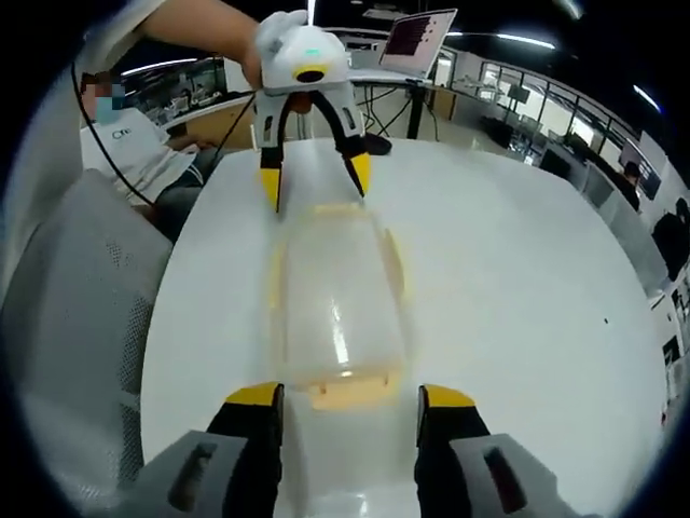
the spot at pixel column 486, row 271 to the spot at pixel column 207, row 113 dist (cm): 186.2
estimated depth of the spot at pixel column 411, row 239 (cm): 23.3
viewer distance to the spot at pixel column 486, row 271 (cm): 21.1
the spot at pixel column 266, row 287 distance from lens (cm): 19.2
camera-to-spot at pixel column 295, row 317 distance (cm): 17.5
farther from viewpoint the spot at pixel column 425, row 381 vs the spot at pixel column 207, row 113: spot at pixel column 207, row 113
the spot at pixel column 340, row 120 range from camera (cm): 18.8
Euclidean distance the spot at pixel column 266, row 287 to the spot at pixel column 425, row 381 (cm): 15.1
